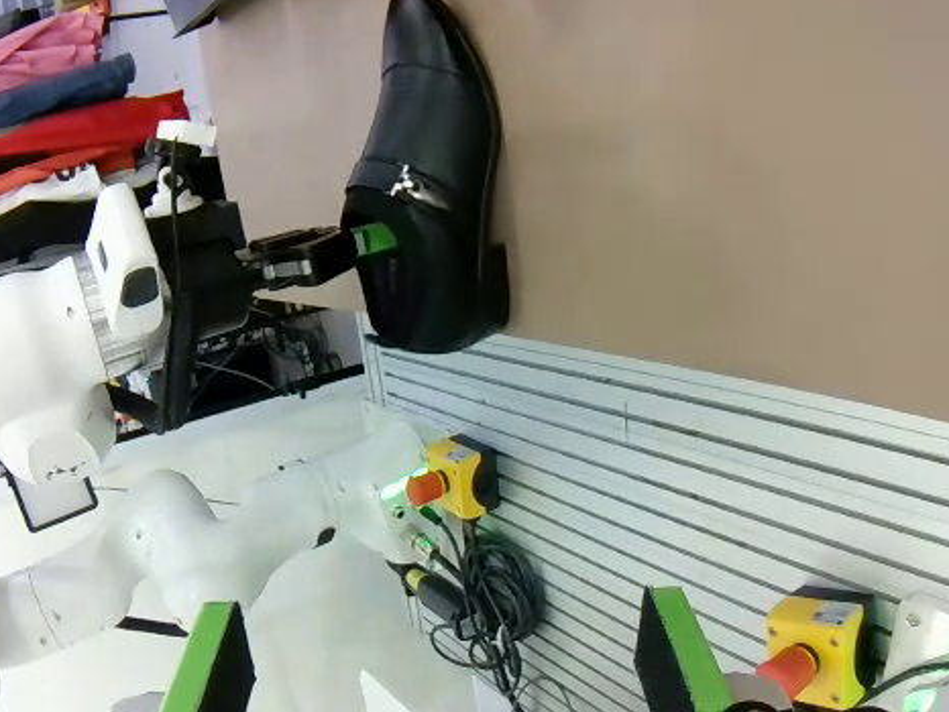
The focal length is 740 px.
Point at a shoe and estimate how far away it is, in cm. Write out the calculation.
Position in the image: (434, 275)
Edges: (352, 172), (495, 165)
Size in the image = √((495 - 352)² + (172 - 165)²) = 143 px
Physical size ≈ 10.2 cm
Depth = focal length × physical size / size in the image = 740 × 10.2 / 143 = 52.8 cm
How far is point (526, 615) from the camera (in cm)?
87.6
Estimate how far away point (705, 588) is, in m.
0.64
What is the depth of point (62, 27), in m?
1.74
